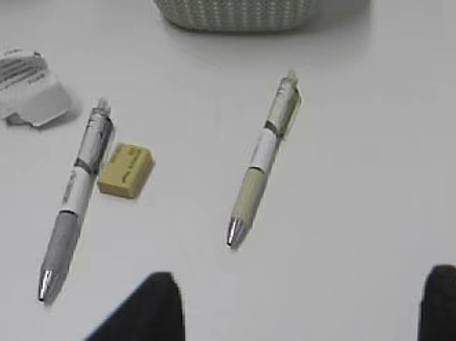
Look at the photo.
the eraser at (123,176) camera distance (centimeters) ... 40
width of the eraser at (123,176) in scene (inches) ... 1
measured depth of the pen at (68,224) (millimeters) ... 383
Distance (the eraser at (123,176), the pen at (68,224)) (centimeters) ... 4
